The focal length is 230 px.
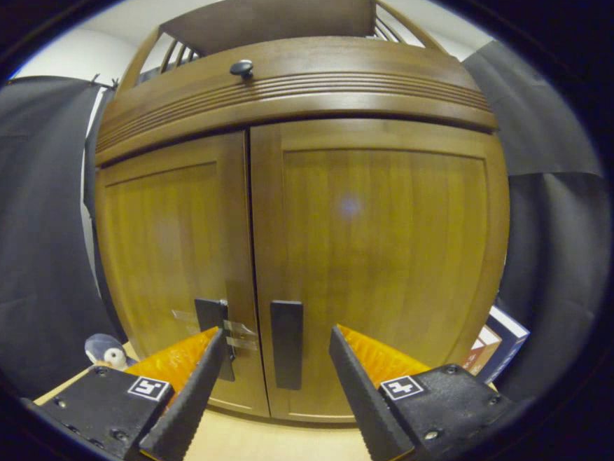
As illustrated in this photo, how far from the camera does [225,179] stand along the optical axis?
196 millimetres

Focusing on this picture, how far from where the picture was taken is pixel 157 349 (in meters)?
0.255

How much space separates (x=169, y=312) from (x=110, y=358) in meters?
0.270

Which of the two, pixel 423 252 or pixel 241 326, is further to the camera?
pixel 241 326

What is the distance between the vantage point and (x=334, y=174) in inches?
7.17

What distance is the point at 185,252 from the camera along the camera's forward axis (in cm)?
21.3

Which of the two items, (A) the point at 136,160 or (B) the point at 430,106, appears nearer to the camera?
(B) the point at 430,106

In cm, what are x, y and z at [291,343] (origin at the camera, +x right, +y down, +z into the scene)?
(-1.2, 12.4, 19.2)

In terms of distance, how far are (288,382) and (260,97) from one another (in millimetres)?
346

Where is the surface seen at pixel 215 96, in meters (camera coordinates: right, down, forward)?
(-0.091, -0.168, 0.188)

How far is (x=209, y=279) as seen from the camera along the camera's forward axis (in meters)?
0.215

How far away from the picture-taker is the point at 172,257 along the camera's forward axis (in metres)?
0.216

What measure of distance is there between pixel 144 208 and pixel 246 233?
0.137 m

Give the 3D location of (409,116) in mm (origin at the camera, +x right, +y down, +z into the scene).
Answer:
(101, -122, 171)

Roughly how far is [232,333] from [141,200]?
211 millimetres

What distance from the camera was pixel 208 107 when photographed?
189mm

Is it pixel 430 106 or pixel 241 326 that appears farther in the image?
pixel 241 326

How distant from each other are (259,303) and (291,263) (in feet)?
0.200

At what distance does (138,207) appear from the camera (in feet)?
0.694

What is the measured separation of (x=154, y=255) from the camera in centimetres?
21.9

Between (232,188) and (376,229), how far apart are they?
0.135 m
